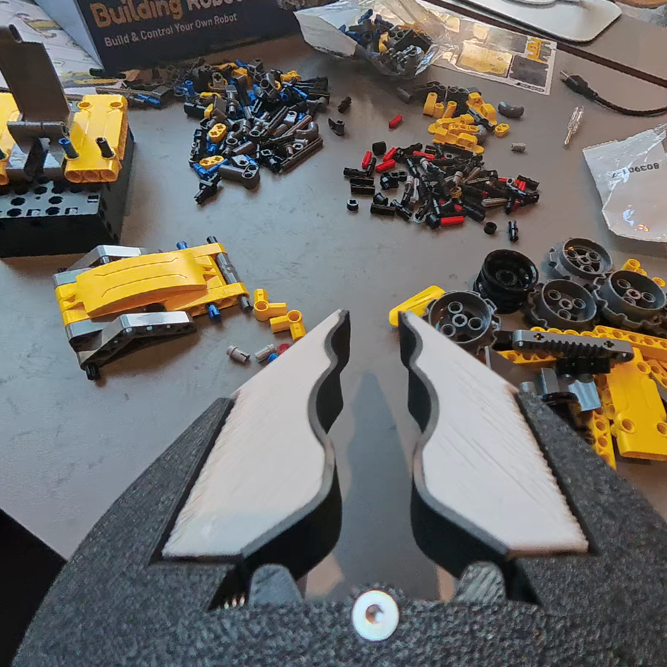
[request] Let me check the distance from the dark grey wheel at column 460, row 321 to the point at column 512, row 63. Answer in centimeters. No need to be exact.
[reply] 35 centimeters
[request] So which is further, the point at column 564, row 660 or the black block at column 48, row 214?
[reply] the black block at column 48, row 214
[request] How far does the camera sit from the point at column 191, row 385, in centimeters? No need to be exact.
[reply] 19 centimeters
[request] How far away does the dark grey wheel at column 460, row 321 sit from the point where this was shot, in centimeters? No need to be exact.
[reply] 20 centimeters
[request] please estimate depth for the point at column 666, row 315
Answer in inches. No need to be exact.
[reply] 8 inches
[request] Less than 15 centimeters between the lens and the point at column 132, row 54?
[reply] nope
